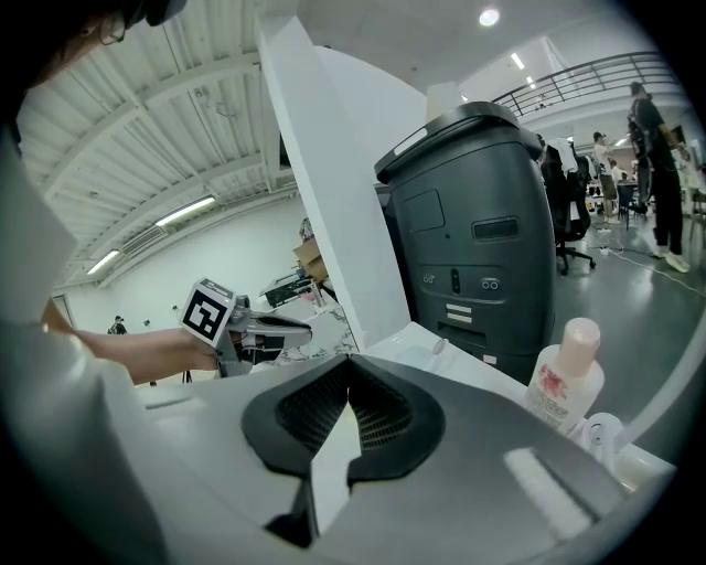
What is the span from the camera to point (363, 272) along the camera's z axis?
614 millimetres

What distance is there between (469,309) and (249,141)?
313.8cm

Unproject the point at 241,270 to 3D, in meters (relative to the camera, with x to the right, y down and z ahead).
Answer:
(-2.657, -0.160, 3.590)

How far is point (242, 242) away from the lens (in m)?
3.538

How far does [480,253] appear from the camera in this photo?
0.411 m

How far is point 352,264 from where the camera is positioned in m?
0.594

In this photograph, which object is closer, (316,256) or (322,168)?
(322,168)

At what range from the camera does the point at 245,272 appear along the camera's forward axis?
11.906 feet

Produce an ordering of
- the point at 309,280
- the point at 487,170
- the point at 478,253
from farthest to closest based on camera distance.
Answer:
the point at 309,280 > the point at 478,253 > the point at 487,170

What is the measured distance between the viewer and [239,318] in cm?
21.6

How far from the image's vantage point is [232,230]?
11.224 feet

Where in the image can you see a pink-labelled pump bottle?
(565,381)

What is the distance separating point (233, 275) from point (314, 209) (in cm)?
401.4

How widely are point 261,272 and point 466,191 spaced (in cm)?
421.2

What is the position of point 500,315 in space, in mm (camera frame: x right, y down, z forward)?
(460, 116, 407)

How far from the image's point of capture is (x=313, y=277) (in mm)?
1800

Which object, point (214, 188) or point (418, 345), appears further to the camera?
point (214, 188)

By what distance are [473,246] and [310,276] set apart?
62.61 inches
